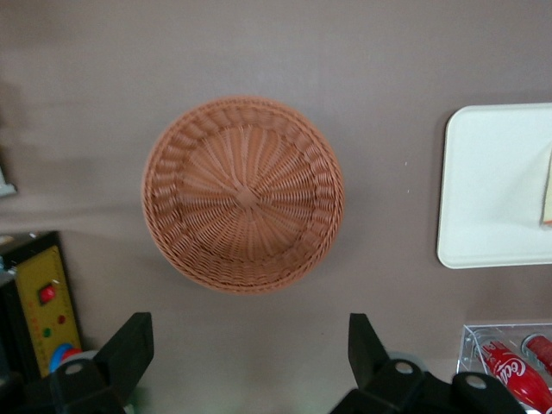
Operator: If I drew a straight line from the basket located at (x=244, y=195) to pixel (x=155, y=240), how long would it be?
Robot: The distance is about 14.9 centimetres.
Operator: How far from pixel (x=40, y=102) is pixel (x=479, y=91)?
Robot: Looks like 66.5 centimetres.
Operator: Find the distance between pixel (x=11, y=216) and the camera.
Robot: It's roughly 53.8 centimetres from the lens.
